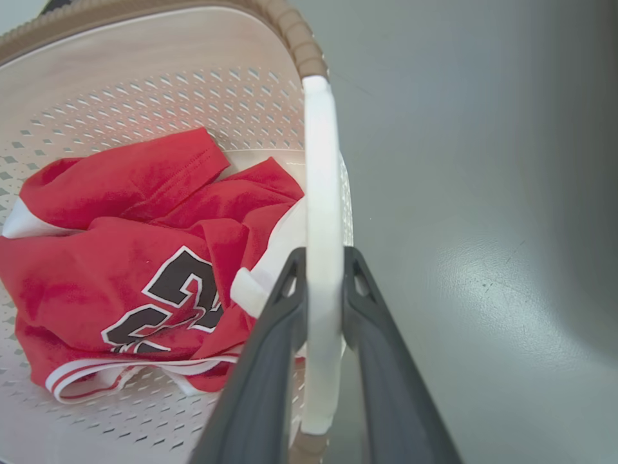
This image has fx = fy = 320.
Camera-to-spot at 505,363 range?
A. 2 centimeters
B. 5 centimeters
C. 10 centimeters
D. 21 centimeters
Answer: D.
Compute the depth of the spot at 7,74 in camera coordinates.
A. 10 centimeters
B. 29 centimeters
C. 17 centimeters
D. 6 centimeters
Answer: C.
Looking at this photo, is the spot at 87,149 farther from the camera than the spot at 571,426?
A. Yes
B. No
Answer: A.
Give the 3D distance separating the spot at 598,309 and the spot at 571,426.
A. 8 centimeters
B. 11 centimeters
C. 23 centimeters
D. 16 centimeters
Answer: A.
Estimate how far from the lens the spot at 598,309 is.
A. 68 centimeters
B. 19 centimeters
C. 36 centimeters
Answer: B.
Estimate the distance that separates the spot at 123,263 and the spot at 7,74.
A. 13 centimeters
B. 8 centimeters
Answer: A.
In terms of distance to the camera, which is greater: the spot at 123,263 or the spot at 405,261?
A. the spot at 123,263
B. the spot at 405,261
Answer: B.
